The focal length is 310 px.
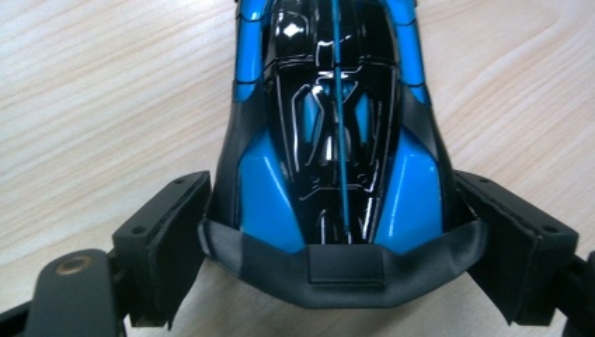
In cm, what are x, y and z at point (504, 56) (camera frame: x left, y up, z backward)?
(-9.0, 4.9, -13.2)

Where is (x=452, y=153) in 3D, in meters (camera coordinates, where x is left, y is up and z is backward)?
(-0.059, 0.006, -0.116)

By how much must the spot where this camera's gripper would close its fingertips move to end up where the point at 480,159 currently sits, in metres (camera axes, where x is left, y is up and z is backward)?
(-0.060, 0.011, -0.002)

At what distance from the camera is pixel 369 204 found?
0.07 metres

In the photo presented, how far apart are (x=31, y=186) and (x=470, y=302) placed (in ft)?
0.51

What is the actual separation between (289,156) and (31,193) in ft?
0.32

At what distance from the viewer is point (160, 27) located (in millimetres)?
133

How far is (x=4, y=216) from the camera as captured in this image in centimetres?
10.4

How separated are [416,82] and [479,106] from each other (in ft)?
0.19

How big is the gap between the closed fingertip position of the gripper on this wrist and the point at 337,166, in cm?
4.2

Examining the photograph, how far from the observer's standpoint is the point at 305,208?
0.07 m

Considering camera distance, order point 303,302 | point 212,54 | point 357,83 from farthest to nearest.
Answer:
1. point 212,54
2. point 357,83
3. point 303,302

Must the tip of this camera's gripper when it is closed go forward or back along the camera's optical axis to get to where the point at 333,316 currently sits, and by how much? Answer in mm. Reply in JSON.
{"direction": "back", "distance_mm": 18}

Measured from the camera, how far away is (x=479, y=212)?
0.07 m

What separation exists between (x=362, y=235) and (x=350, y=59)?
0.04m

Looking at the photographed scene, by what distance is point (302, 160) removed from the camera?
2.90 inches

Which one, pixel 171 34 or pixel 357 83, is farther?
pixel 171 34

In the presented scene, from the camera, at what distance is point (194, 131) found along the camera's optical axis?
116mm

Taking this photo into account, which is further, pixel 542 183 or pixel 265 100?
pixel 542 183

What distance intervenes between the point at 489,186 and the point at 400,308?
1.86 inches

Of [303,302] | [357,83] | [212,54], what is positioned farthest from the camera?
[212,54]

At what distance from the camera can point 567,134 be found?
12.0cm

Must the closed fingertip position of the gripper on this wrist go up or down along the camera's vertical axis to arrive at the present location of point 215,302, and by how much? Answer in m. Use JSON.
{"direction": "down", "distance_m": 0.035}

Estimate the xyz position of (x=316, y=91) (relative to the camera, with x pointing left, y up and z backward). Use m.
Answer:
(-0.005, 0.020, -0.078)

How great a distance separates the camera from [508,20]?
5.49 inches

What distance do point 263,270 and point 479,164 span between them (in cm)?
9.5
